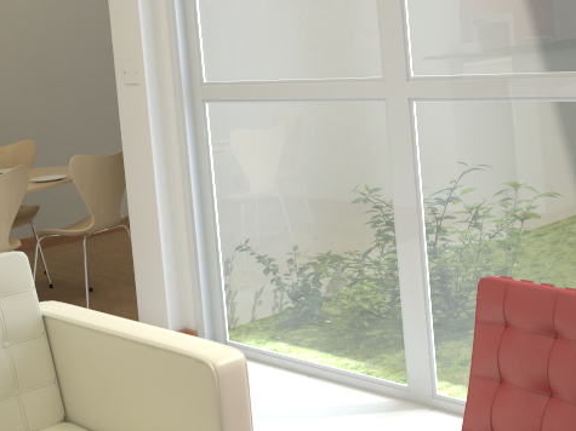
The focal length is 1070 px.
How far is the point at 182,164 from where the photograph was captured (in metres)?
5.08

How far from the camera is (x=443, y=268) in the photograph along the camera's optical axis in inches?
159

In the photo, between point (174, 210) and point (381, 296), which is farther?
point (174, 210)

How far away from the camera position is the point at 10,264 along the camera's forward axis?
124 inches

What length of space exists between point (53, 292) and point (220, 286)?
2.00 meters

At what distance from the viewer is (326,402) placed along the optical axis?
173 inches

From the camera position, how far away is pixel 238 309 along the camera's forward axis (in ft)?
16.6

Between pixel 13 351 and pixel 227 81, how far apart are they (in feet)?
6.65

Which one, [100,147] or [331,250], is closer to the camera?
[331,250]

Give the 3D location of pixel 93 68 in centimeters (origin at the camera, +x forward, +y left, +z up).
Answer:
(840, 151, 115)

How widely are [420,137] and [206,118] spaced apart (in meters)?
1.32

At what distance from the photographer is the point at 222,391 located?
2597 mm

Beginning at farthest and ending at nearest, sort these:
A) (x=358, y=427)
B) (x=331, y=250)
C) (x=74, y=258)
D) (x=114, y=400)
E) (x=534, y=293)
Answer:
1. (x=74, y=258)
2. (x=331, y=250)
3. (x=358, y=427)
4. (x=114, y=400)
5. (x=534, y=293)

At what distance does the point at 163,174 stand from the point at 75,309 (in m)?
2.02

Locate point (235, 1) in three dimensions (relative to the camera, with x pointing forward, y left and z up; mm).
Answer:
(4678, 232, 940)

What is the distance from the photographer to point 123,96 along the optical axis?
205 inches

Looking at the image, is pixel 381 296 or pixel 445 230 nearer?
pixel 445 230

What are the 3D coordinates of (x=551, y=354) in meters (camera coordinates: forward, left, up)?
(2.60, -0.63, -0.33)

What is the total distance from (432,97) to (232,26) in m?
1.20

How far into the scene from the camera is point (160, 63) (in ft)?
16.7

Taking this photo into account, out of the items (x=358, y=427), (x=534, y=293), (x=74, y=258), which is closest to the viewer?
(x=534, y=293)

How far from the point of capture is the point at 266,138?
4690mm

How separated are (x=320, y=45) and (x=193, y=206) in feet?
3.76
